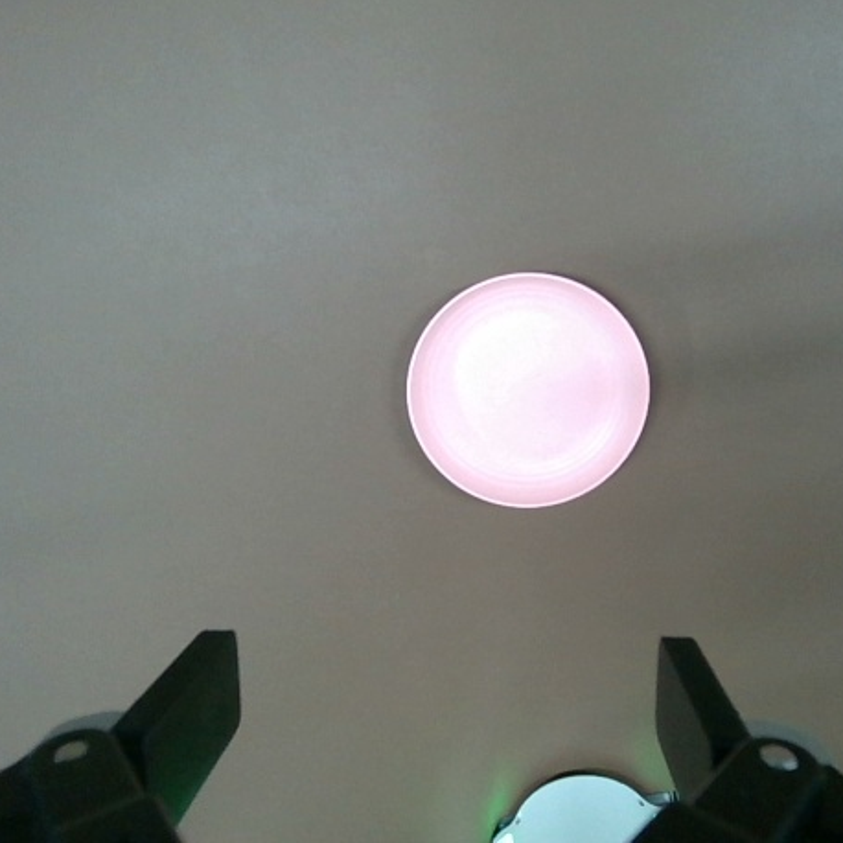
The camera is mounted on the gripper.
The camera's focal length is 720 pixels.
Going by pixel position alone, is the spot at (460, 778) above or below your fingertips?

Below.

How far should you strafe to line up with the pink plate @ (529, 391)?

Right: 1.6 inches.

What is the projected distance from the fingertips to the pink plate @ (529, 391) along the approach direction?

17.6 inches.

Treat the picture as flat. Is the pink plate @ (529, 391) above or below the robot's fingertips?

Above.

